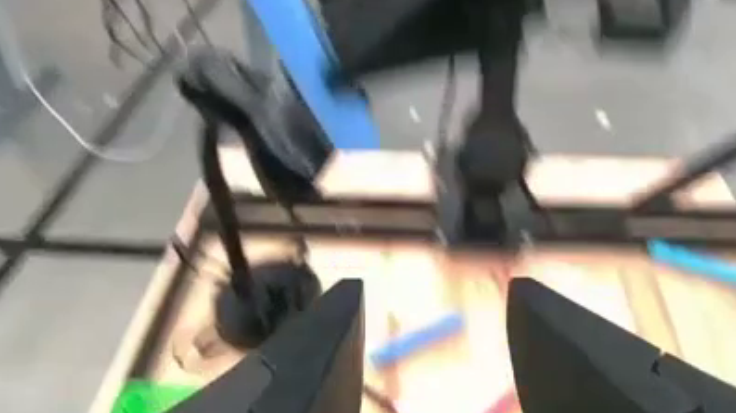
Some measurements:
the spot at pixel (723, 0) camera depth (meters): 3.397
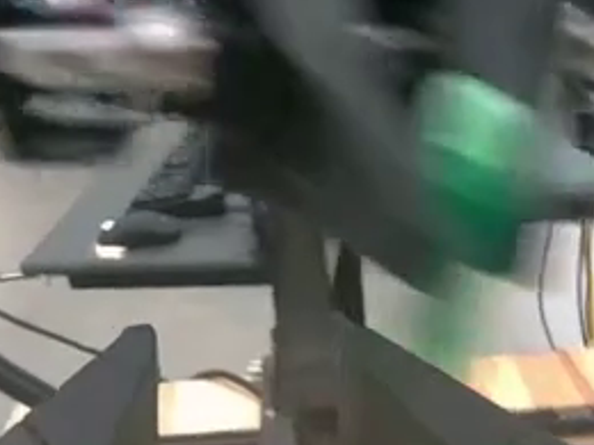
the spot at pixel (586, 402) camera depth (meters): 0.762
